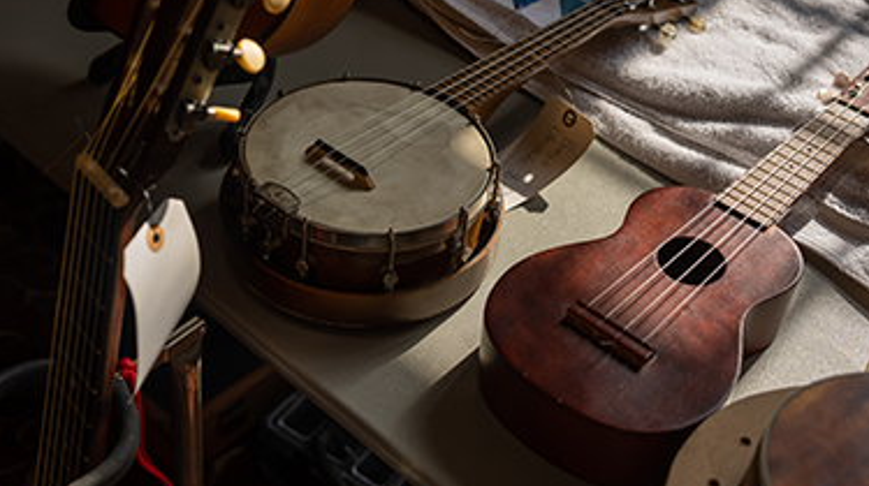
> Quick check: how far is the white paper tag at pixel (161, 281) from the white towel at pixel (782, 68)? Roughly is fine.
63 centimetres
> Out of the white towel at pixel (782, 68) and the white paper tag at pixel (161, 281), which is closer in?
The white paper tag
